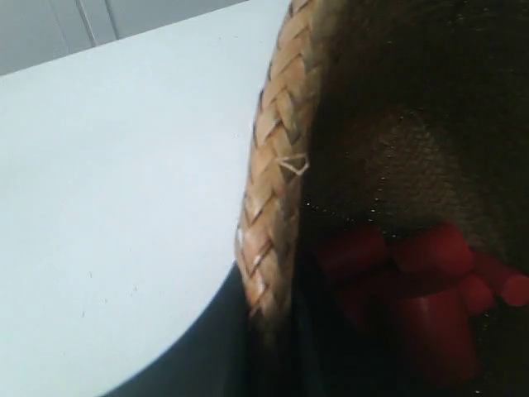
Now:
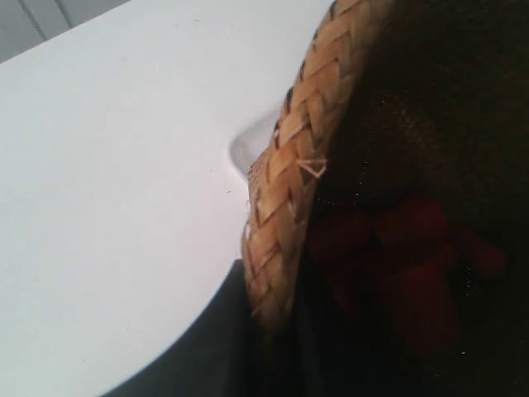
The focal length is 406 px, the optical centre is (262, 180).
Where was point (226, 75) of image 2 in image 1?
[256, 78]
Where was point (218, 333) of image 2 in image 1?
on the gripper
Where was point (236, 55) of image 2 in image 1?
[265, 66]
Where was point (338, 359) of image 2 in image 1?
on the gripper
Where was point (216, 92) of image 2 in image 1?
[247, 88]
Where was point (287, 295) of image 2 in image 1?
on the gripper
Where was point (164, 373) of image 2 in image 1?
on the gripper
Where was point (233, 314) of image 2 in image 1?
on the gripper
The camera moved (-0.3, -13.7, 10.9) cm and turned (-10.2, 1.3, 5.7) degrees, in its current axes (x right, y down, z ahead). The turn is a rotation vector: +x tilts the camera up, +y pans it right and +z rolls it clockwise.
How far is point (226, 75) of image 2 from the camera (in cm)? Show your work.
Same point in image 1: (256, 78)
Lens distortion: small
With the camera's turn undone = (256, 78) rotated by (10.2, -1.3, -5.7) degrees = (232, -2)
Shift in y = -2 - 75 = -77 px
Pixels from centre = -2 - 180 = -182 px
Depth = (focal length * move down - pixels from centre * move ahead) / shift = (406 * (-13.7) - (-182) * 10.9) / (-77) = (-5562.2 - (-1983.8)) / (-77) = -3578.4 / (-77) = 46.5 cm
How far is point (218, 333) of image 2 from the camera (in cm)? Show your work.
Same point in image 1: it moves with the camera, so can't triangulate
Depth by eye ~ 7.9 cm
